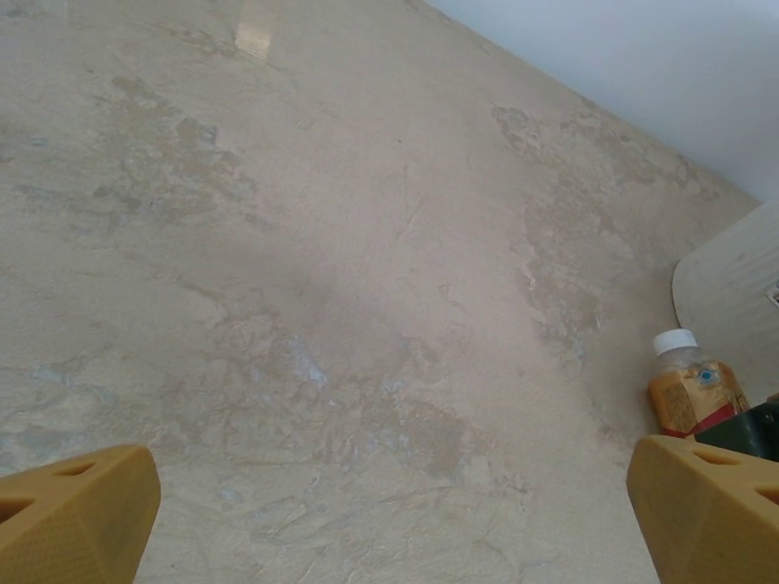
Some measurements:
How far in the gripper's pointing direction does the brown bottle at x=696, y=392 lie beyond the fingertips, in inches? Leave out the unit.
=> 8.3
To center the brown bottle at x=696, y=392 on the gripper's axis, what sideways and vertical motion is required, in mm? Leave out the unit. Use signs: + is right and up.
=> [+228, -149]
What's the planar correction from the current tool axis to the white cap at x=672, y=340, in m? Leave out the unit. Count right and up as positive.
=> [+0.233, -0.135]
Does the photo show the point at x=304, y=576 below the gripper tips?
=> yes
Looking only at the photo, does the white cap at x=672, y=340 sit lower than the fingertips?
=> no
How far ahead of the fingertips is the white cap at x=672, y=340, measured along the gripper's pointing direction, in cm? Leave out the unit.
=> 26.1
